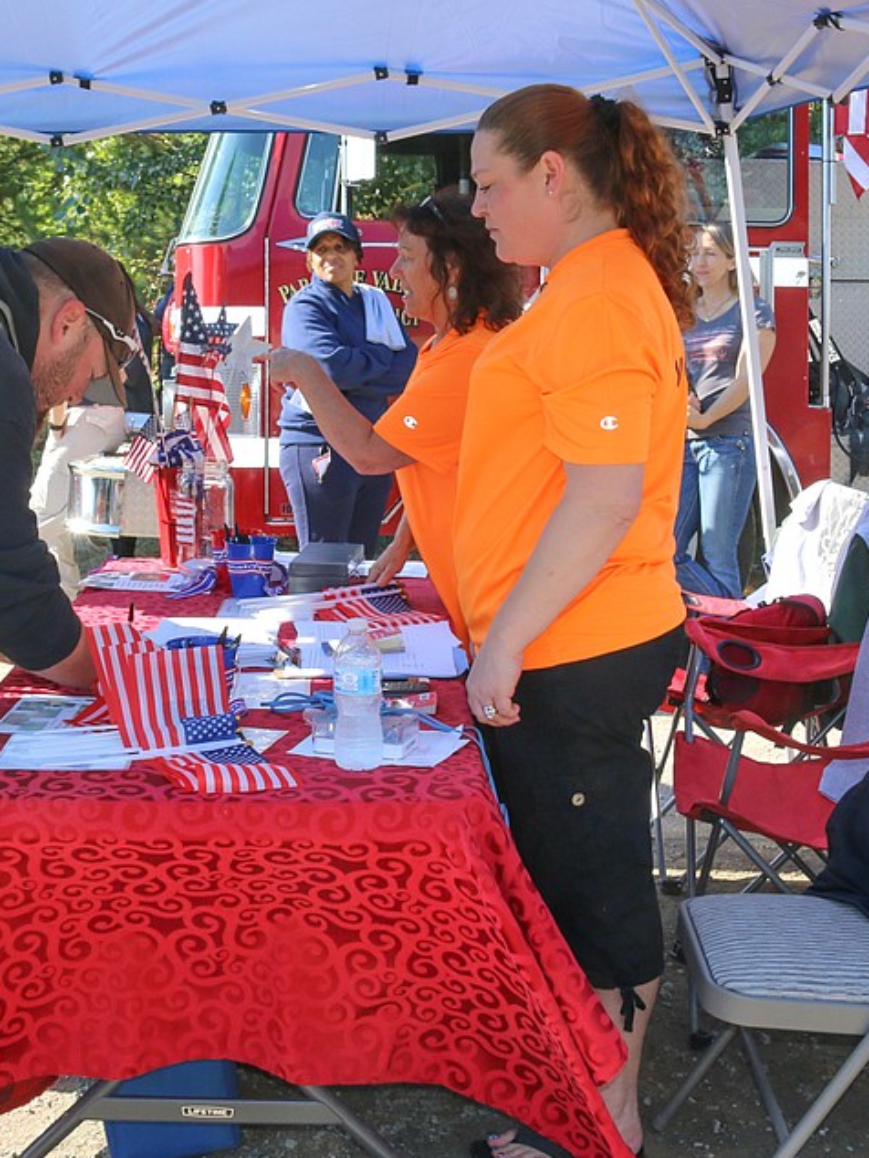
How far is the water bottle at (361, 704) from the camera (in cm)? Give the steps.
Endpoints: (357, 619), (359, 771)
Physical span ≈ 24.7 cm
Span in the image = sqrt((359 - 357)^2 + (771 - 619)^2) = 152 px
Focal length ≈ 1490 px
Distance from the camera = focal length * physical span / span in the image = 1490 * 24.7 / 152 = 242.1 cm
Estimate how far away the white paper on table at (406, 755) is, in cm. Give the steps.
Endpoints: (289, 749), (463, 747)
Physical span ≈ 27.7 cm
Span in the image = sqrt((463 - 289)^2 + (749 - 747)^2) = 174 px
Distance from the camera = focal length * physical span / span in the image = 1490 * 27.7 / 174 = 237.2 cm
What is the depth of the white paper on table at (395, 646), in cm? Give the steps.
Endpoints: (300, 650), (463, 650)
Physical span ≈ 32.9 cm
Span in the image = 463 - 300 = 163 px
Distance from the camera = focal length * physical span / span in the image = 1490 * 32.9 / 163 = 300.7 cm
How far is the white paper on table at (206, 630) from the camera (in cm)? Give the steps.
Endpoints: (151, 638), (275, 643)
Physical span ≈ 26.4 cm
Span in the image = sqrt((275 - 151)^2 + (643 - 638)^2) = 124 px
Distance from the camera = focal length * physical span / span in the image = 1490 * 26.4 / 124 = 317.2 cm
